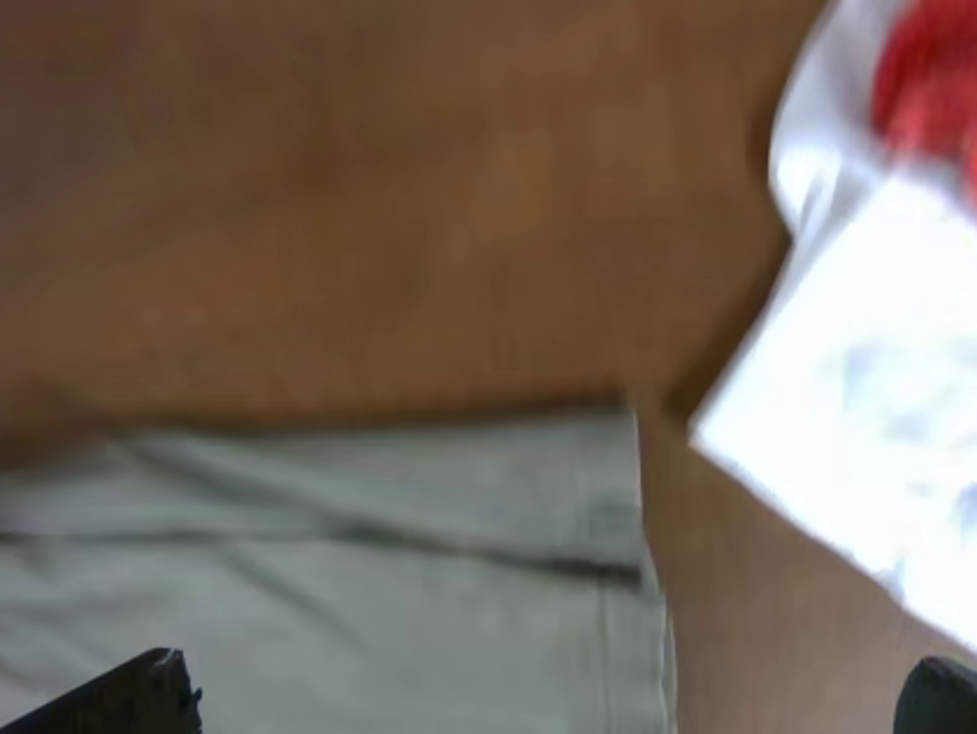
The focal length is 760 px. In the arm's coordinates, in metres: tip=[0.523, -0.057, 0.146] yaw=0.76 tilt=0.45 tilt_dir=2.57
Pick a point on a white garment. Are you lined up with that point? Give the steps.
White garment: at (889, 419)
Spot straight below the gripper: (599, 527)
Gap right in the picture ≈ 0.087 m
Gap up in the picture ≈ 0.036 m
Picture right, in the arm's axes = (cos(yaw), sin(yaw)) = (cos(0.76), sin(0.76)) = (0.725, 0.689)
Picture up, in the arm's axes = (-sin(yaw), cos(yaw)) = (-0.689, 0.725)
Move = gap right · picture right + gap up · picture up = 0.087 · (0.725, 0.689) + 0.036 · (-0.689, 0.725) = (0.038, 0.086) m
Target = tip + move = (0.523, -0.057) + (0.038, 0.086) = (0.561, 0.029) m
Length of the move = √(0.038² + 0.086²) = 0.094 m
Lined up (within 0.02 m)? 0.094 ≥ 0.02, so no
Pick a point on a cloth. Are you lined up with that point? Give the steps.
Cloth: at (395, 579)
Spot straight below the gripper: (599, 527)
Gap right in the picture ≈ -0.068 m
Gap up in the picture ≈ -0.019 m
Picture right, in the arm's axes = (cos(yaw), sin(yaw)) = (cos(0.76), sin(0.76)) = (0.725, 0.689)
Picture up, in the arm's axes = (-sin(yaw), cos(yaw)) = (-0.689, 0.725)
Move = gap right · picture right + gap up · picture up = -0.068 · (0.725, 0.689) + (-0.019) · (-0.689, 0.725) = (-0.036, -0.061) m
Target = tip + move = (0.523, -0.057) + (-0.036, -0.061) = (0.487, -0.118) m
Length of the move = √((-0.036)² + (-0.061)²) = 0.071 m
Lined up (within 0.02 m)? 0.071 ≥ 0.02, so no
